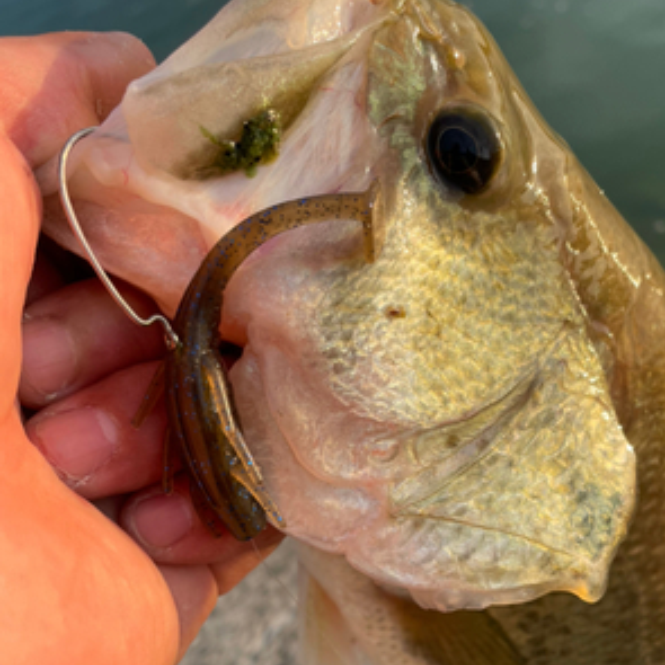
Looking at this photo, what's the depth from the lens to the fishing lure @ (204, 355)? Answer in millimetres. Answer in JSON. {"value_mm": 185}
